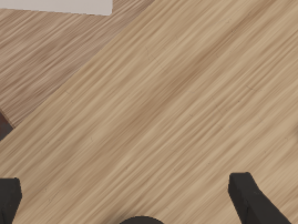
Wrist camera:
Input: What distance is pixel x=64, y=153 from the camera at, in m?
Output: About 0.244 m
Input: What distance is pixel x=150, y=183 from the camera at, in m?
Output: About 0.251 m
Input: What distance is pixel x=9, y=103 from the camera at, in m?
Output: About 0.242 m
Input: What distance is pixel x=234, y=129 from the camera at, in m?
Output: About 0.259 m
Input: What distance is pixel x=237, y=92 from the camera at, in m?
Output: About 0.259 m
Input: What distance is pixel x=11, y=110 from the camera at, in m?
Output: About 0.242 m
